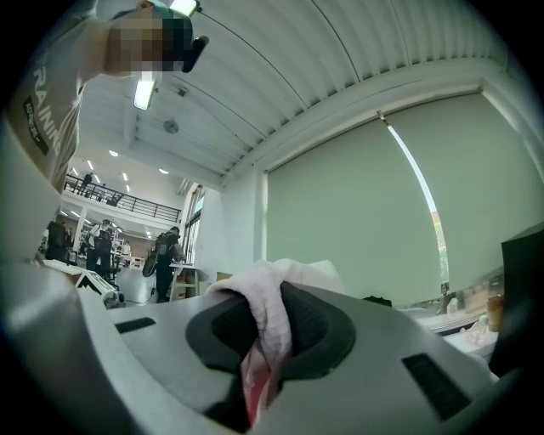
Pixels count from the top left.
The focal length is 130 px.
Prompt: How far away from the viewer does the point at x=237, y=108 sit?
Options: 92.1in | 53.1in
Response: 53.1in

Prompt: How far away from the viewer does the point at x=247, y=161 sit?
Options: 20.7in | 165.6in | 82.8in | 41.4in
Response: 82.8in

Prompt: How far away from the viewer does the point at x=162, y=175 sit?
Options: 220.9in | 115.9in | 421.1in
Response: 220.9in

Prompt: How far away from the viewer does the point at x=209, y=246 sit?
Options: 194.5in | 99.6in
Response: 99.6in

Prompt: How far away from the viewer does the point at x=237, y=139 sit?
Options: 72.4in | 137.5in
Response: 72.4in

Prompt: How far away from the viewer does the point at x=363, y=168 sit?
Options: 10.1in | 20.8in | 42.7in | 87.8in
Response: 42.7in

